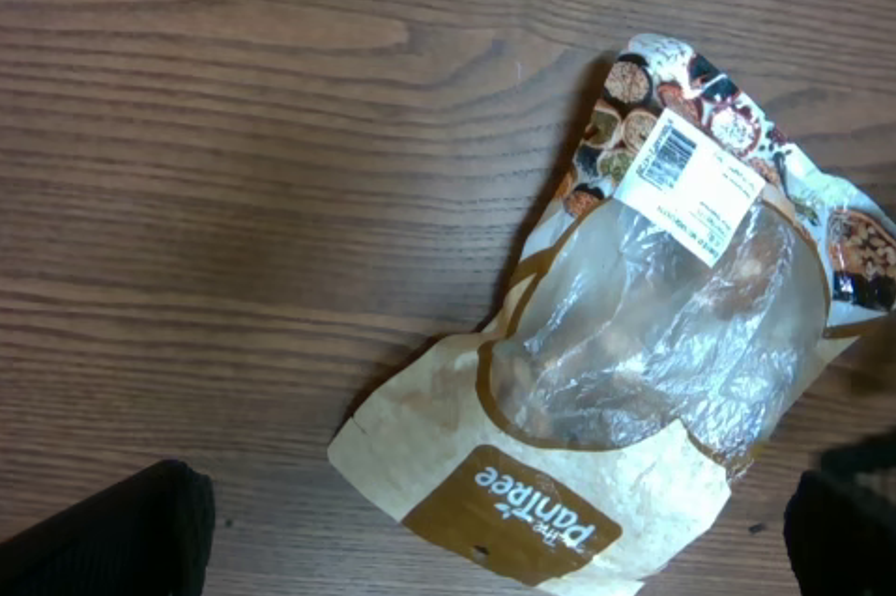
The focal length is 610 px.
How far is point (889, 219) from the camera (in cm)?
26.2
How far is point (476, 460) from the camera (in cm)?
22.7
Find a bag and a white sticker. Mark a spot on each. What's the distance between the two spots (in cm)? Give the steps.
Bag: at (552, 445), depth ≈ 22.1 cm
White sticker: at (689, 185), depth ≈ 21.6 cm
Offset in the image plane ≈ 10.5 cm
Depth offset = 22.1 - 21.6 = 0.5 cm
Distance = sqrt(offset in the image plane^2 + depth offset^2) = sqrt(10.5^2 + 0.5^2) = 10.5 cm
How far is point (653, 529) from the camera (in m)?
0.230
